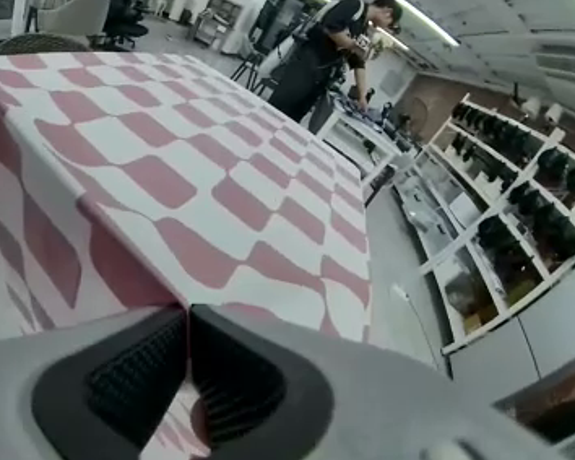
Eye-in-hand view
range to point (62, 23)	63cm.
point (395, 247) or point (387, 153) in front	Point (387, 153).
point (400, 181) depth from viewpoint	421cm.
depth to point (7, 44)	25cm.
